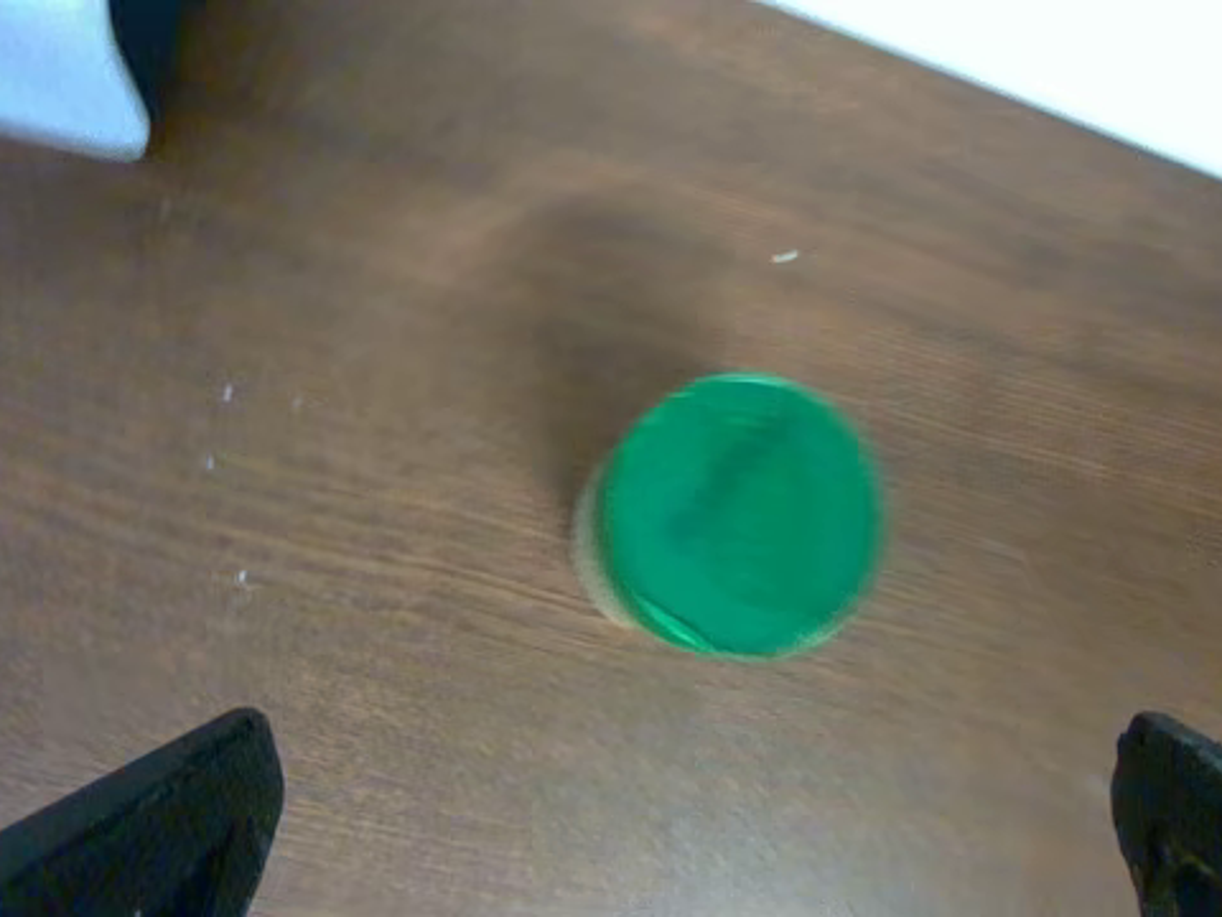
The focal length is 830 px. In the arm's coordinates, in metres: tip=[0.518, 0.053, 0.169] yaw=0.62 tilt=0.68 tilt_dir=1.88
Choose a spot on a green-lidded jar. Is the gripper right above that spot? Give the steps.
Green-lidded jar: pixel (731, 500)
Going straight down, the gripper lands at: (557, 679)
Gap right in the image ≈ 0.031 m
Gap up in the image ≈ 0.045 m
Image right, in the arm's axes = (cos(yaw), sin(yaw)) = (cos(0.62), sin(0.62)) = (0.814, 0.581)
Image up, in the arm's axes = (-sin(yaw), cos(yaw)) = (-0.581, 0.814)
Move = gap right × image right + gap up × image up = 0.031 × (0.814, 0.581) + 0.045 × (-0.581, 0.814) = (-0.001, 0.055) m
Goal = tip + move = (0.518, 0.053) + (-0.001, 0.055) = (0.517, 0.108) m
Distance to move = √((-0.001)² + 0.055²) = 0.055 m
Lined up (within 0.02 m)? 0.055 ≥ 0.02, so no
